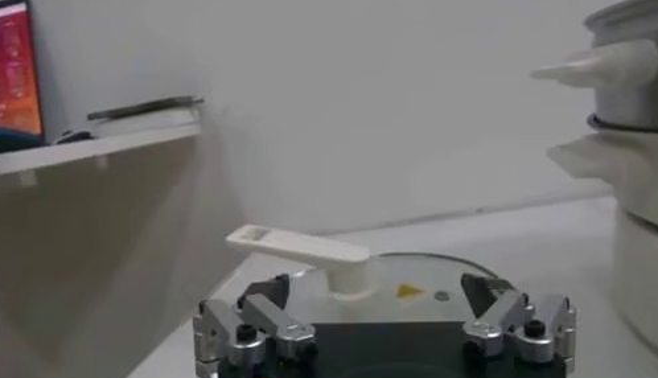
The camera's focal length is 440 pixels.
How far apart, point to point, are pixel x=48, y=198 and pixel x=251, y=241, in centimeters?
54.1 centimeters

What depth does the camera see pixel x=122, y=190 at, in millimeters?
747 millimeters

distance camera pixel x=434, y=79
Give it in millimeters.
628 millimeters

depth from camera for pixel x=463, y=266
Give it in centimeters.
48.1 centimeters

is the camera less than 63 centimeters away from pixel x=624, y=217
yes

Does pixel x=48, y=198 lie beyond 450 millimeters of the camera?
yes

